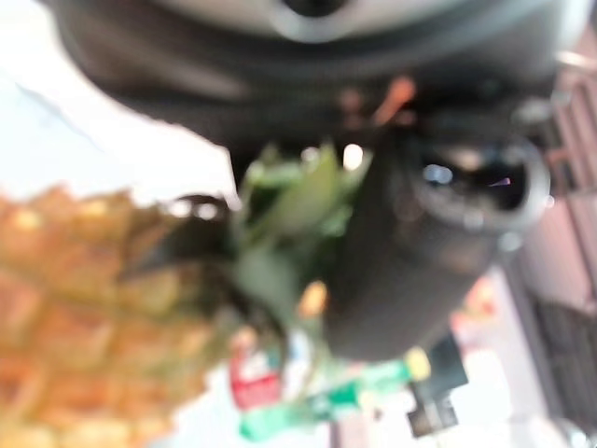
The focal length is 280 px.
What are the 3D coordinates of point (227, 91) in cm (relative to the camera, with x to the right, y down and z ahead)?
(-1.6, -2.6, 5.2)

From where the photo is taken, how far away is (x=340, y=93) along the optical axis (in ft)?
0.17

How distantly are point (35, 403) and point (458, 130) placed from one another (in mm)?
117

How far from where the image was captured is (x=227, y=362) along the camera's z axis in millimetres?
96

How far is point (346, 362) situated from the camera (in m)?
0.09

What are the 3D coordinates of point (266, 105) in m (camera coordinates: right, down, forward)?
(-0.009, -0.025, 0.055)

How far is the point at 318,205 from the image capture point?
0.08m

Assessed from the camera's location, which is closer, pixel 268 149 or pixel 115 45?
pixel 115 45

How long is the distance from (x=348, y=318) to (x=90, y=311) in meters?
0.07

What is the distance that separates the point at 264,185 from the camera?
0.08 meters

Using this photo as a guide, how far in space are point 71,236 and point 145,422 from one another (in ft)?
0.20

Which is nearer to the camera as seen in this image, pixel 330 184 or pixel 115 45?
pixel 115 45

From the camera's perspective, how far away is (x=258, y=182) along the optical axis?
0.267 ft

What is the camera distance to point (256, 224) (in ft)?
0.28

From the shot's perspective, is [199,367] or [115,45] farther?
[199,367]

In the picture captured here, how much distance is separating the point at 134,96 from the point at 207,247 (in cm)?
4.9

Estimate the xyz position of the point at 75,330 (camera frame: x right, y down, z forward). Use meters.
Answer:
(-0.062, 0.025, 0.074)

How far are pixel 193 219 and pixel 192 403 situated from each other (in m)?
0.06

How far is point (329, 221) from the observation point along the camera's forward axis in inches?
3.16

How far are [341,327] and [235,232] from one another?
0.04 metres

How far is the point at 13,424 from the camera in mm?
68
